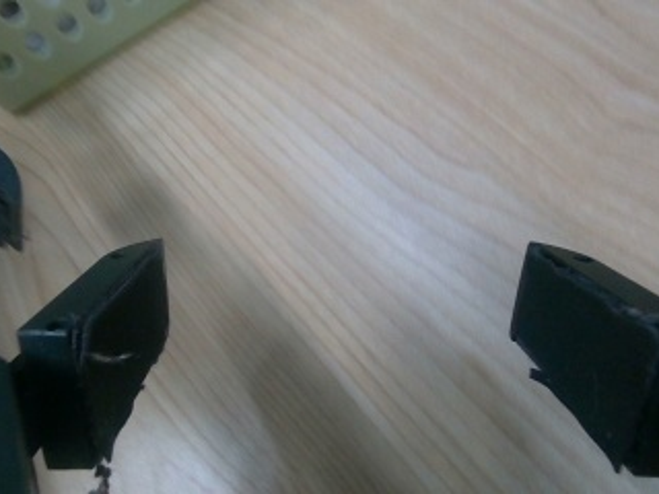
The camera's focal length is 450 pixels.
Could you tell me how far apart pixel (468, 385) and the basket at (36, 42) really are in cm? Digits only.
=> 20.4
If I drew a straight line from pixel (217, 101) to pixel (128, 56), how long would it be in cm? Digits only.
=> 5.7
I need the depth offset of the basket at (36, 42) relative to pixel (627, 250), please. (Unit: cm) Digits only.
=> 3.7
